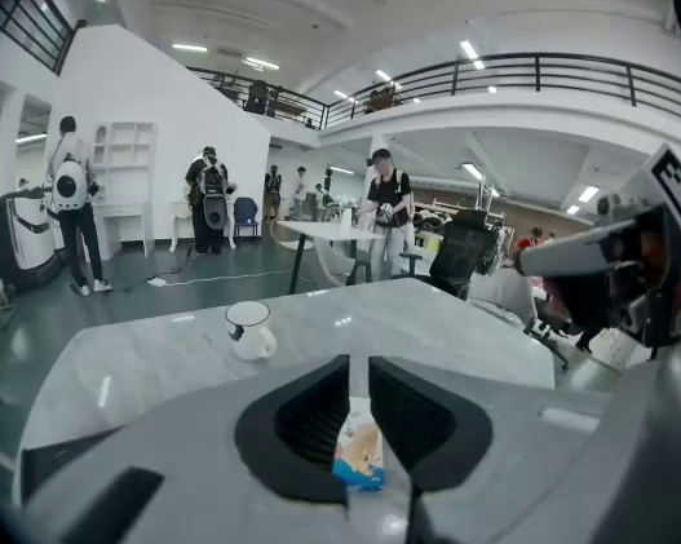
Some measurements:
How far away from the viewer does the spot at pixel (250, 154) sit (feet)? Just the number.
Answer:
9.8
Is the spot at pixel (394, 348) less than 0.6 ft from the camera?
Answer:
no
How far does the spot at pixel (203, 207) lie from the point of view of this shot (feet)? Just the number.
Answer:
7.8
